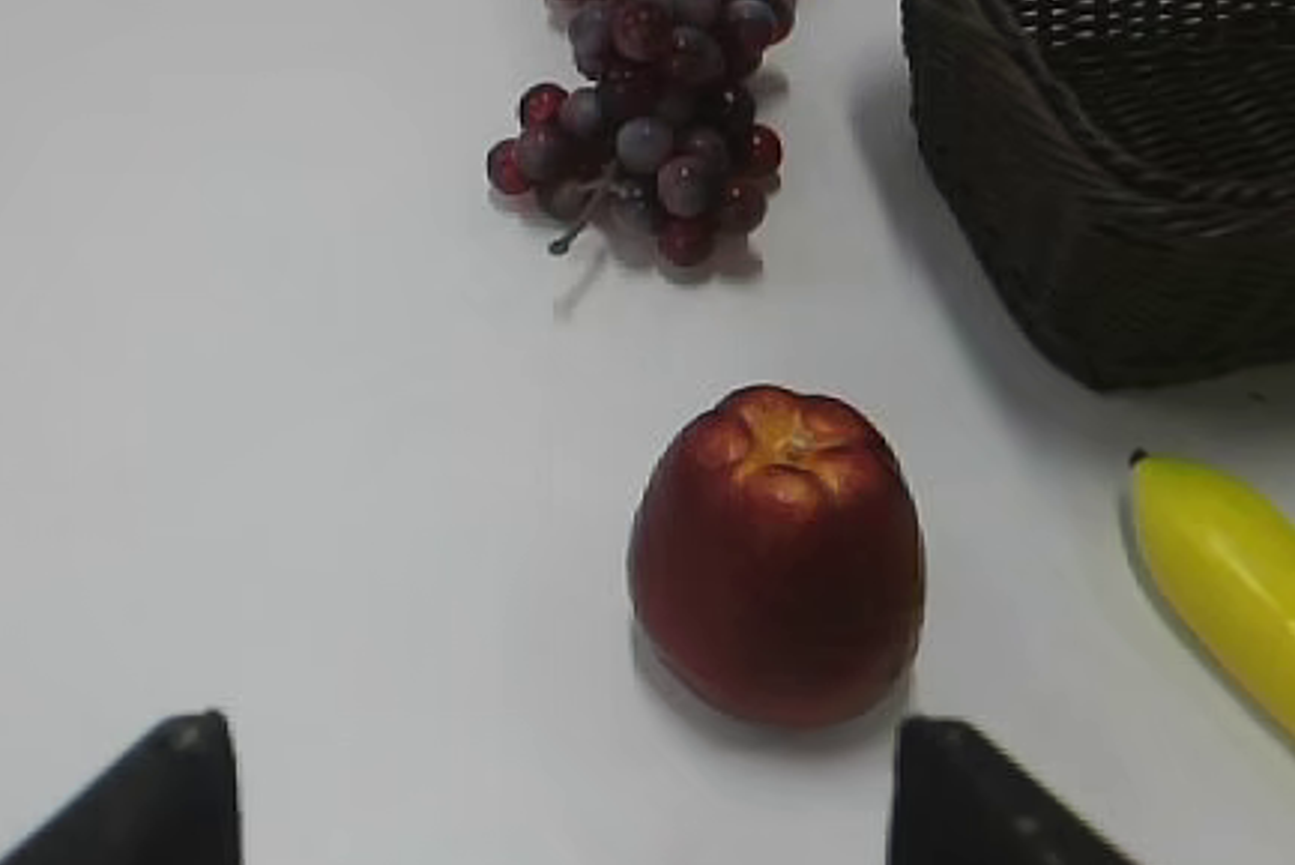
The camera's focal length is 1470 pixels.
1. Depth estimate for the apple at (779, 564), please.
approximately 32.3 centimeters
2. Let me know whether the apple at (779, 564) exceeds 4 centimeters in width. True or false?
true
